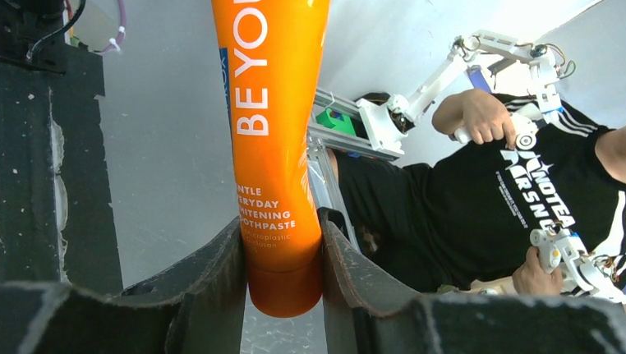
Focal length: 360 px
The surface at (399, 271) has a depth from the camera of 96.3 cm.
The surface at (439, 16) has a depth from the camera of 142.5 cm.
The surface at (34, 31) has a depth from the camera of 40.1 cm.
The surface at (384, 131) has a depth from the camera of 96.3 cm.
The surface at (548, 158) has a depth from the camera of 86.1 cm.
